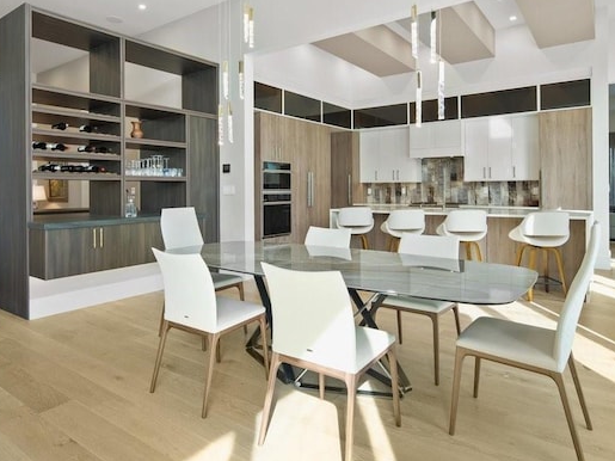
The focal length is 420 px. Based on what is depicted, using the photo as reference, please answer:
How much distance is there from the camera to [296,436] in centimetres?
200

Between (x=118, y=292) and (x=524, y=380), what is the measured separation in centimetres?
378

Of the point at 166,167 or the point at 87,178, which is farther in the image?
the point at 166,167

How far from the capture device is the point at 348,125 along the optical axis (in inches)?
310

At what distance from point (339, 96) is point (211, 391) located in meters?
6.21

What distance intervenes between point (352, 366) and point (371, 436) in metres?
0.47

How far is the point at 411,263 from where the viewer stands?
8.36 ft

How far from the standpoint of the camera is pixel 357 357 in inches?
72.8

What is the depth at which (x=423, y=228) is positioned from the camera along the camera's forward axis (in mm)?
4963

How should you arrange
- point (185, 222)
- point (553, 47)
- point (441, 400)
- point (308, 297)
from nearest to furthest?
point (308, 297) → point (441, 400) → point (185, 222) → point (553, 47)

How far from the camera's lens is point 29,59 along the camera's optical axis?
348 cm

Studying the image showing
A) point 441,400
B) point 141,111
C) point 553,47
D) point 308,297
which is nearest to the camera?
point 308,297

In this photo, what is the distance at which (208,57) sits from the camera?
17.7ft

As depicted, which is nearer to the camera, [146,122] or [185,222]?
[185,222]

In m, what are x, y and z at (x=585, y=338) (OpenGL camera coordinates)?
(2.09, -0.81, -3.32)

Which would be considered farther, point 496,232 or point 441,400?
point 496,232

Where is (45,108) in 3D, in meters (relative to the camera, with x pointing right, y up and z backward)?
(-2.31, 1.08, -3.59)

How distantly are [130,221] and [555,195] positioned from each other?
18.5 ft

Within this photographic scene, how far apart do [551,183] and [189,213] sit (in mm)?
5104

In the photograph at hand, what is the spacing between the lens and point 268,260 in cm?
269

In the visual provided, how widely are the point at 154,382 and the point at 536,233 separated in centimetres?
387

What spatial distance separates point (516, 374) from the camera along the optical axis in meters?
2.71

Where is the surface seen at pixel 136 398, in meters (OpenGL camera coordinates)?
(-0.95, -0.93, -2.33)
